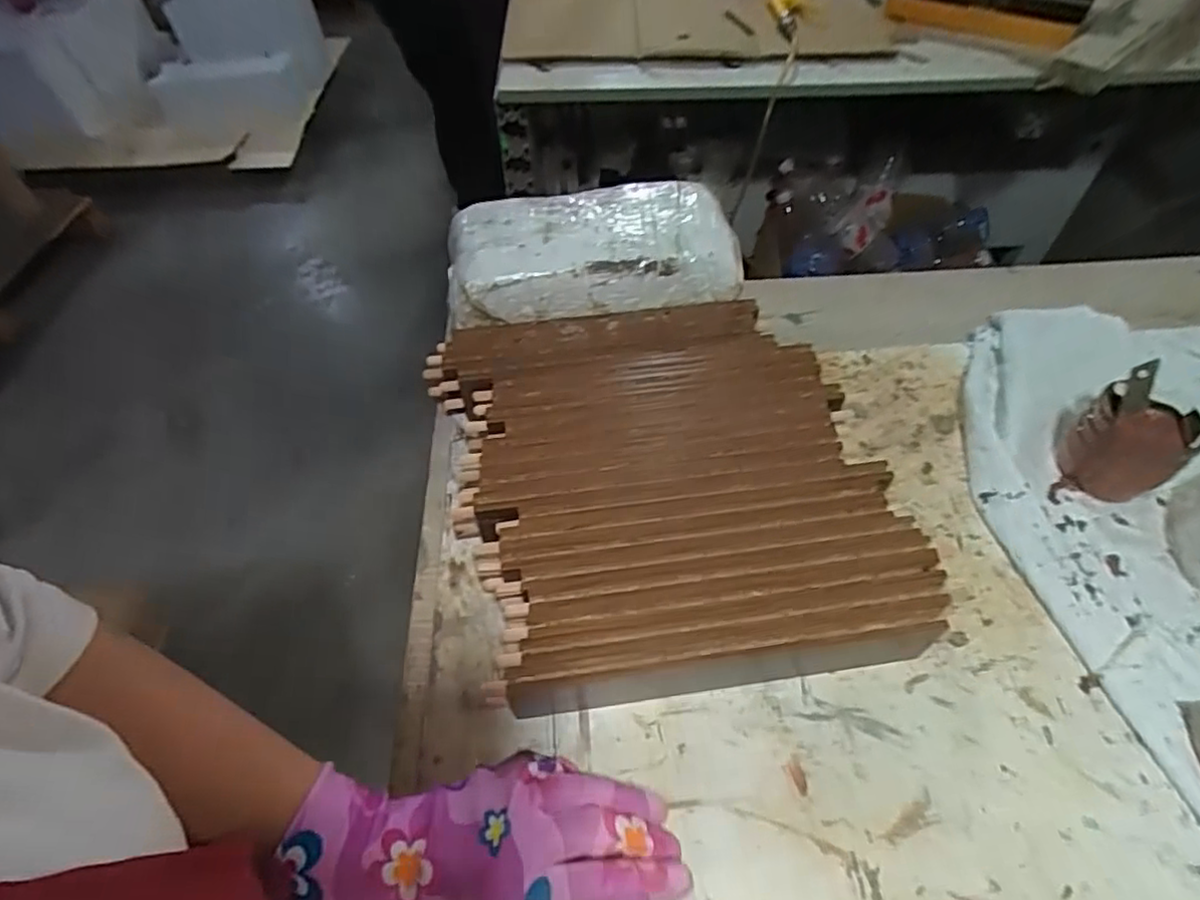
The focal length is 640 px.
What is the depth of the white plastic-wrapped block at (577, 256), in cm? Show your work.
Endpoints: (449, 269), (737, 238)
True size ≈ 25.1 cm
Size in pixels = √((737 - 449)² + (269 - 238)²) = 290 px
Depth = focal length × true size / size in pixels = 640 × 25.1 / 290 = 55.4 cm
